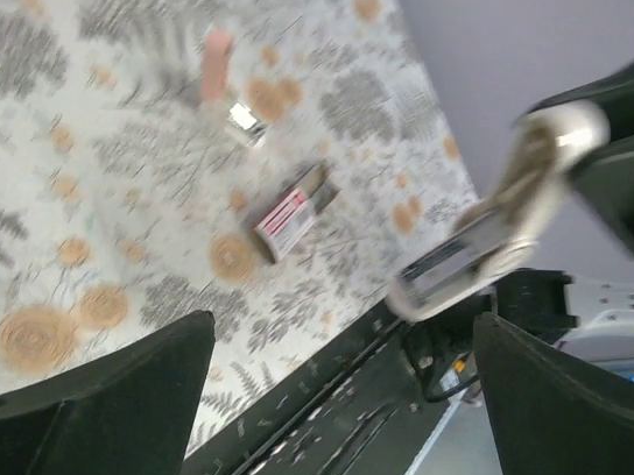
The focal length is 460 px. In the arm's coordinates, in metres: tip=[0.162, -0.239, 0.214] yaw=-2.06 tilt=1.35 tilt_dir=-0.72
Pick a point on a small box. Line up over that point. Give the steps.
Small box: pixel (294, 214)
Spot straight below the gripper: (110, 377)
Offset right in the picture ≈ 0.119 m
Offset up in the picture ≈ 0.152 m
Picture right, in the arm's axes = (cos(yaw), sin(yaw)) = (cos(-2.06), sin(-2.06)) = (-0.470, -0.883)
Picture up, in the arm's axes = (-sin(yaw), cos(yaw)) = (0.883, -0.470)
Move = offset right × picture right + offset up × picture up = 0.119 × (-0.470, -0.883) + 0.152 × (0.883, -0.470) = (0.078, -0.177) m
New position = tip + move = (0.162, -0.239) + (0.078, -0.177) = (0.240, -0.416) m
Distance to move = √(0.078² + (-0.177)²) = 0.193 m
Lined up before the move (within 0.02 m)? 0.193 ≥ 0.02, so no
